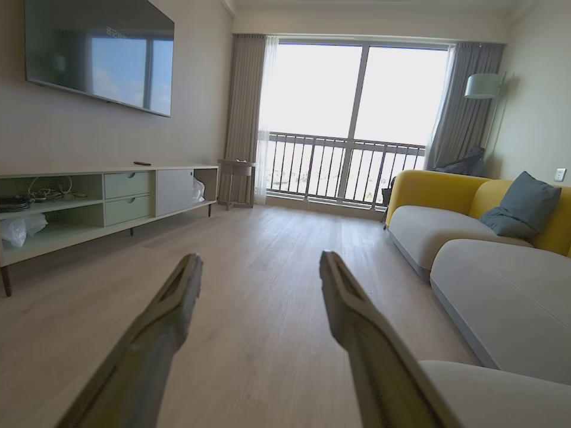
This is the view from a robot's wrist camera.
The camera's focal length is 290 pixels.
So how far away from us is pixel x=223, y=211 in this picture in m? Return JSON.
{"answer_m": 3.01}
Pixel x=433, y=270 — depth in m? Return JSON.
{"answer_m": 1.54}
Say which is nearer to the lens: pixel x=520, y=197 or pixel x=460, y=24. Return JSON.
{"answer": "pixel x=520, y=197"}
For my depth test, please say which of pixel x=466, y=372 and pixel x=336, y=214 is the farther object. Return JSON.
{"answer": "pixel x=336, y=214"}
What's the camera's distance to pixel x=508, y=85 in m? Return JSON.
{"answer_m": 2.78}
